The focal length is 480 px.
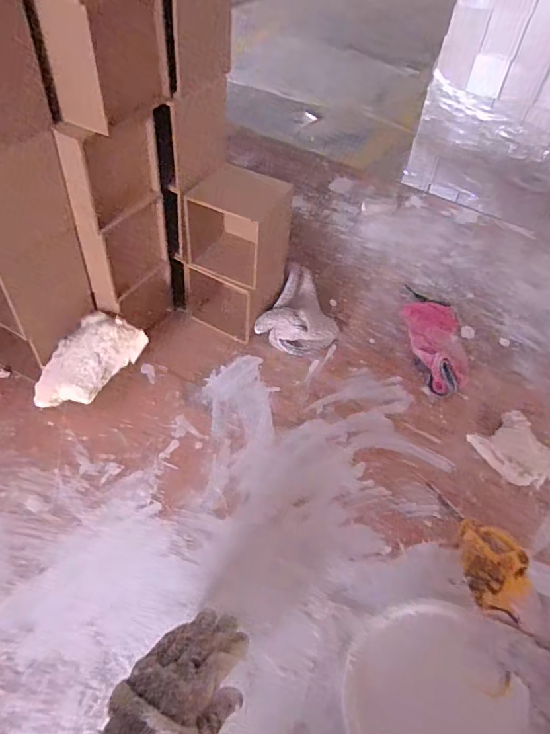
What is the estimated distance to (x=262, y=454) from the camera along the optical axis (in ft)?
2.07

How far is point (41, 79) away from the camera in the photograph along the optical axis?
1.478 ft

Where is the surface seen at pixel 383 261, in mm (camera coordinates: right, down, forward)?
(210, -204, 921)

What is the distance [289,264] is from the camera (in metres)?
0.80

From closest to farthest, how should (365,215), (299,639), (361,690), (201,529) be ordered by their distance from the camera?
(361,690)
(299,639)
(201,529)
(365,215)

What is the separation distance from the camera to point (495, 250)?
3.133 ft

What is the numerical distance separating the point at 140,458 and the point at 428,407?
1.362ft

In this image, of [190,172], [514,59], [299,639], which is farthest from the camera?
[514,59]

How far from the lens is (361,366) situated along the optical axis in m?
0.74

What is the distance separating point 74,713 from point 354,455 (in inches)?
16.11

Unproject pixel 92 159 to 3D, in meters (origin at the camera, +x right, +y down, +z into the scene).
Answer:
(-0.188, -0.214, 0.494)

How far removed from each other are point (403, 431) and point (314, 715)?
1.178ft

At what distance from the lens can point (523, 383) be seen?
0.75 m

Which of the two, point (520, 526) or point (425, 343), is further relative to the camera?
point (425, 343)

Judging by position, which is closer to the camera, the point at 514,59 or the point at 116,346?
the point at 116,346

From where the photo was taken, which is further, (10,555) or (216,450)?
(216,450)

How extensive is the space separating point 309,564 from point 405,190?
86.7cm

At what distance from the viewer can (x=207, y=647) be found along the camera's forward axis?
0.44 metres

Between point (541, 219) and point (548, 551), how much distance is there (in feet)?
5.09

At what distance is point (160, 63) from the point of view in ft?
1.67

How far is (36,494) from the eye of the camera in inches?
22.54

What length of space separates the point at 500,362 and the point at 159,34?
25.76 inches

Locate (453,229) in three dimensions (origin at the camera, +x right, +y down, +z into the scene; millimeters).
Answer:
(374, -289, 1001)
